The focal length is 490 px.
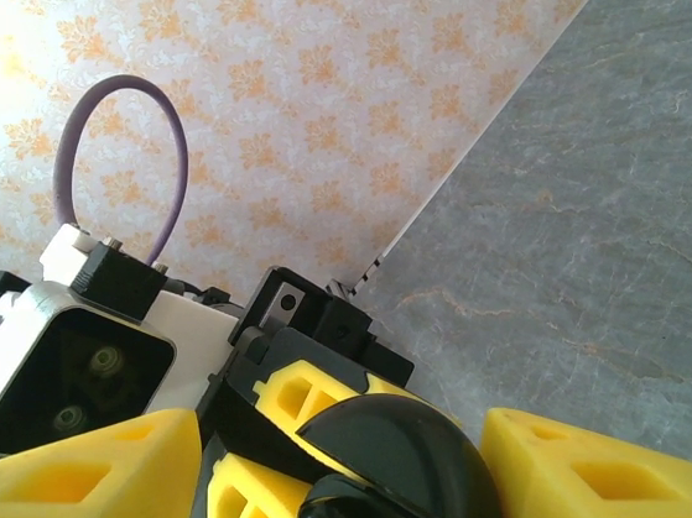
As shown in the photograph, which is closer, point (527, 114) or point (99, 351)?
point (99, 351)

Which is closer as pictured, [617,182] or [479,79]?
[617,182]

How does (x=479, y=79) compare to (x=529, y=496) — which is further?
(x=479, y=79)

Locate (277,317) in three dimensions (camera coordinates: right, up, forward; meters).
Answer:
(-0.025, -0.021, 0.178)

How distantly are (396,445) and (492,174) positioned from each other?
55.7 cm

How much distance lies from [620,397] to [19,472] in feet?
1.28

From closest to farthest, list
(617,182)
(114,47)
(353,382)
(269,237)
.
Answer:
(353,382) < (617,182) < (114,47) < (269,237)

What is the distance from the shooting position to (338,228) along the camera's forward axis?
75.7 cm

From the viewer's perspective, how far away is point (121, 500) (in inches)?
2.49

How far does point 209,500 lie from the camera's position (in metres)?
0.13

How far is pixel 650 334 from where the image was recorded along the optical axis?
36.3 cm

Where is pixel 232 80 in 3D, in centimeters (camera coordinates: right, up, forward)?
(-14.8, 23.1, 61.8)

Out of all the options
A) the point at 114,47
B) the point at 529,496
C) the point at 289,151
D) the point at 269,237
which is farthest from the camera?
the point at 269,237

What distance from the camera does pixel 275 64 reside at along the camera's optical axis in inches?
24.52

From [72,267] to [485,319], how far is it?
42.3 cm

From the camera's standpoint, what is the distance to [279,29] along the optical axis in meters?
0.60

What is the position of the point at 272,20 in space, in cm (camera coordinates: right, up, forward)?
(-9.2, 30.1, 59.8)

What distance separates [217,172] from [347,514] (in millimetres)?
633

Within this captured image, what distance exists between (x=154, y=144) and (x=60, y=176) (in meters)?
0.47

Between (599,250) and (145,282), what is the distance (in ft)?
1.32

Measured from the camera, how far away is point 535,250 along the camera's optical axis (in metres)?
0.49

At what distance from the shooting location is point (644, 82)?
0.47 metres

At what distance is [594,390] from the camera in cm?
37.7
